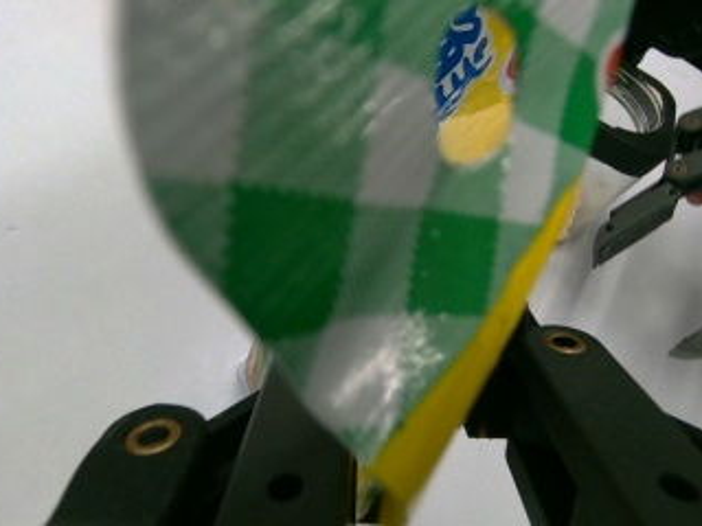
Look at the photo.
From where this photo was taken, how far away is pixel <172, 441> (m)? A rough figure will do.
0.06 meters
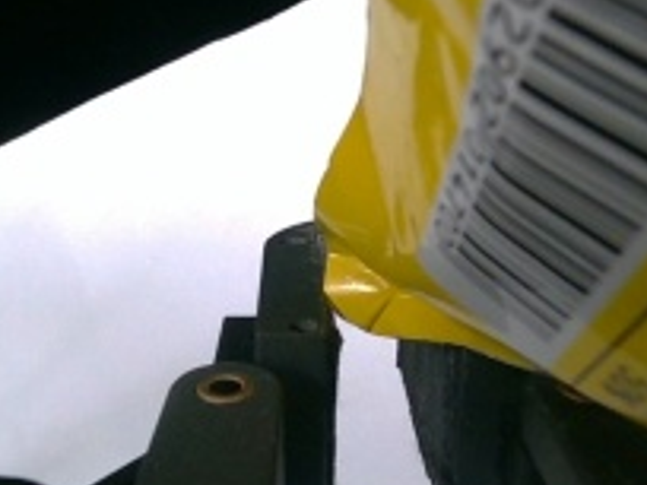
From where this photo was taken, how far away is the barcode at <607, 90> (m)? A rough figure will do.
0.04 meters
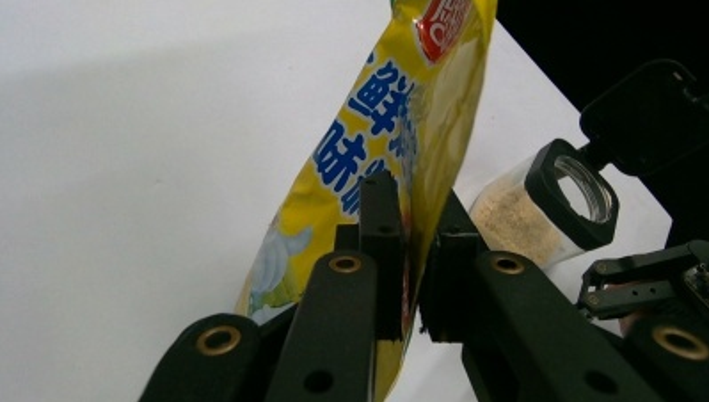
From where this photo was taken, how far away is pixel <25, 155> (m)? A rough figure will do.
0.20 meters
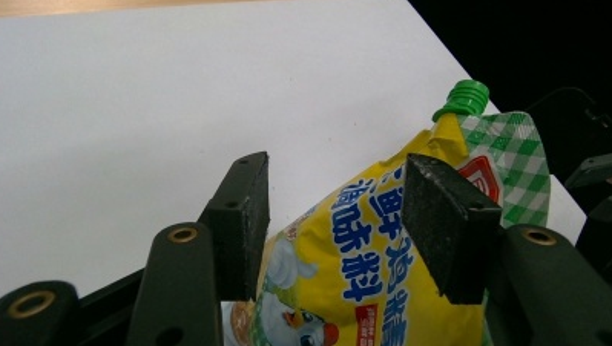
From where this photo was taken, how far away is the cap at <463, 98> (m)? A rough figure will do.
0.15 meters
